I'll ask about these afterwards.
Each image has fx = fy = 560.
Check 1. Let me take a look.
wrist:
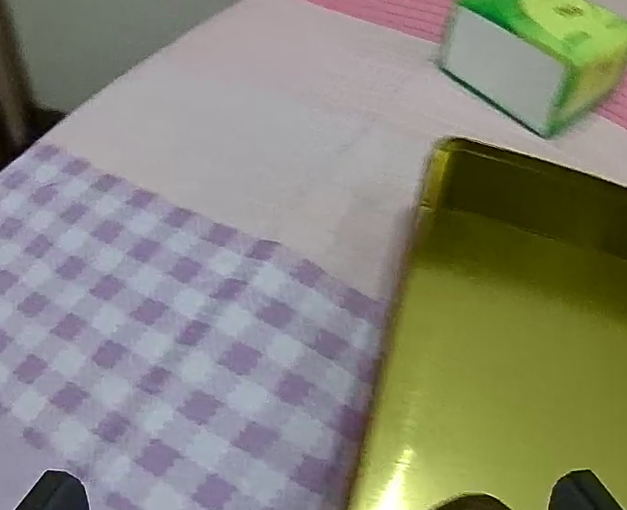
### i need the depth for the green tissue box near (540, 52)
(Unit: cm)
31.3

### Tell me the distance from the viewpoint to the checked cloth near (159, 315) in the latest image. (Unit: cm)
23.8

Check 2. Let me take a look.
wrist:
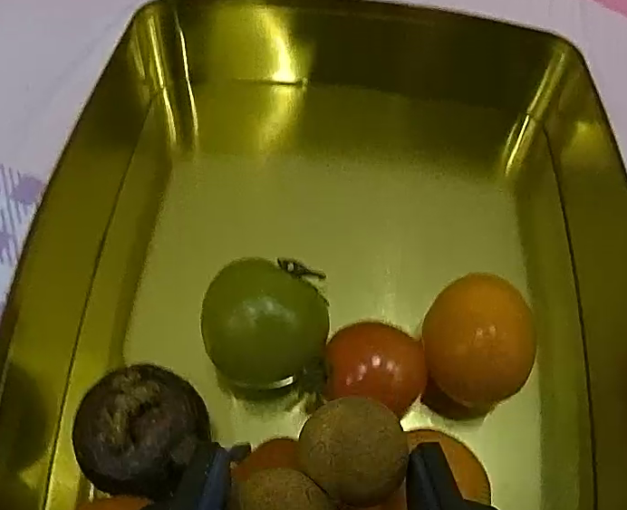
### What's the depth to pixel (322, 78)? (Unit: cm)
23.3

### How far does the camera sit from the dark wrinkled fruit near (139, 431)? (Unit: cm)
13.7

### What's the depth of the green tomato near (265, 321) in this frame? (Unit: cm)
14.9

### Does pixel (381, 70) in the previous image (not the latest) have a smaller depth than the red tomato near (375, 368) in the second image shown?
no

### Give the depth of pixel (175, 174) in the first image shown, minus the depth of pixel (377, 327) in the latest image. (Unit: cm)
14.3

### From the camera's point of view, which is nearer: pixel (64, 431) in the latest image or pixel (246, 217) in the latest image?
pixel (64, 431) in the latest image

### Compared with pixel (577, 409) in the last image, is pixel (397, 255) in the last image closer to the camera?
no

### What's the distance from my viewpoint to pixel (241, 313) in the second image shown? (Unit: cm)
14.9

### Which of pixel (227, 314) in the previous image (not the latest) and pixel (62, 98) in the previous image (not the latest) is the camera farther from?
pixel (62, 98) in the previous image (not the latest)

